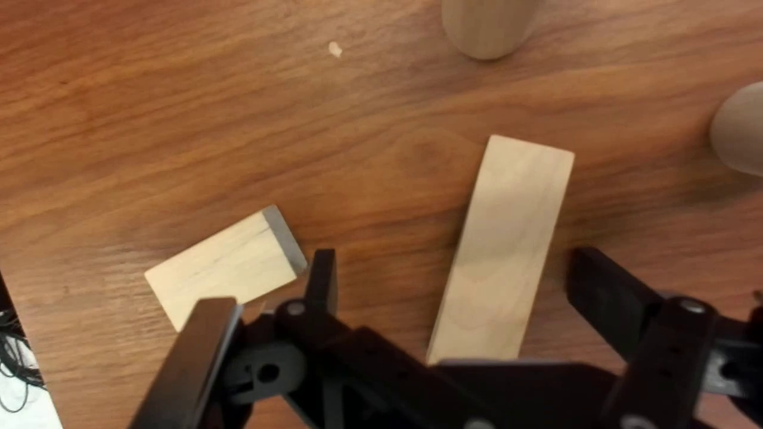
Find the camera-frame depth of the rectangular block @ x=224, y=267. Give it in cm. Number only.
17.5

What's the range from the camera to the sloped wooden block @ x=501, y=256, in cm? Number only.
16.2

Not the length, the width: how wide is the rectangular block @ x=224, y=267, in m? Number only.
0.030

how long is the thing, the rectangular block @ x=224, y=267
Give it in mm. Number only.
63

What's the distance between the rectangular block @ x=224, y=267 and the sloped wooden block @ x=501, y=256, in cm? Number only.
10.8

